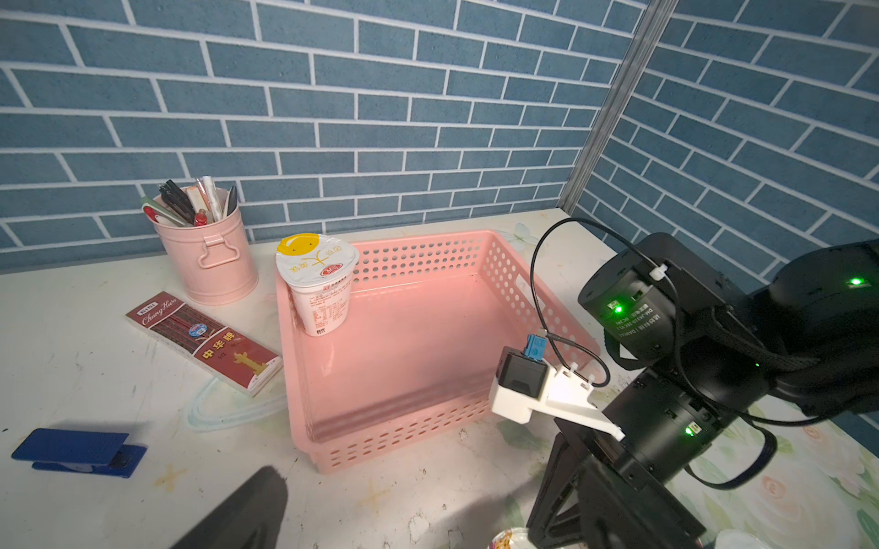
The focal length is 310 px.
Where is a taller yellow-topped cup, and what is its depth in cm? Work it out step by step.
Position in the image: (317, 285)
Opposite edges: (303, 326), (322, 235)
Span in pixels = √((322 − 303)² + (326 − 235)²) = 93 px
Physical span ≈ 10.9 cm
Distance = focal length × physical span ÷ span in pixels = 310 × 10.9 ÷ 93 = 36.3 cm
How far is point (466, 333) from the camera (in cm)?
44.4
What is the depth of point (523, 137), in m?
0.649
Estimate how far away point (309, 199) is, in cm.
54.2
